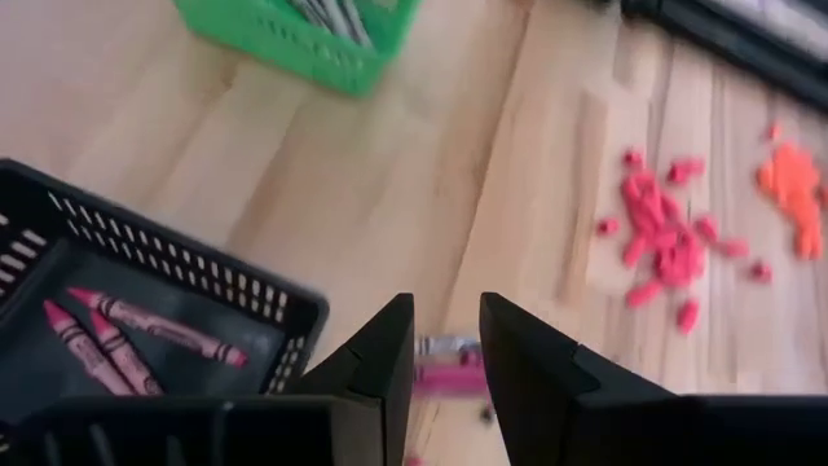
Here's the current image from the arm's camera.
<question>Up or down, in the image from the gripper's camera, to point the fingers at the pinkish crayon located at column 450, row 377? Reply in plain English.</question>
<answer>The gripper should go down.</answer>
<question>If I'm looking through this camera, how far away is the pinkish crayon located at column 450, row 377 (centimetres)? Reply in plain English.</question>
<answer>The pinkish crayon located at column 450, row 377 sits about 24 centimeters away.</answer>
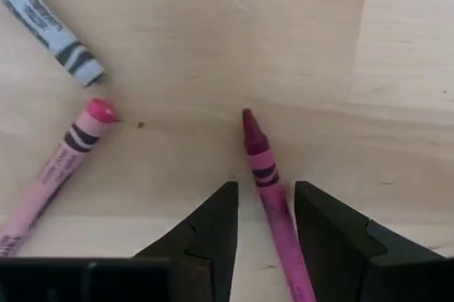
<question>Up or down, in the image from the gripper's camera, to point the fingers at the maroon crayon located at column 256, row 151? Reply in plain English.</question>
<answer>The gripper should go up.</answer>
<question>If I'm looking through this camera, how far away is the pink crayon located at column 49, row 180 (centimetres)? Reply in plain English.</question>
<answer>The pink crayon located at column 49, row 180 sits about 10 centimeters away.</answer>
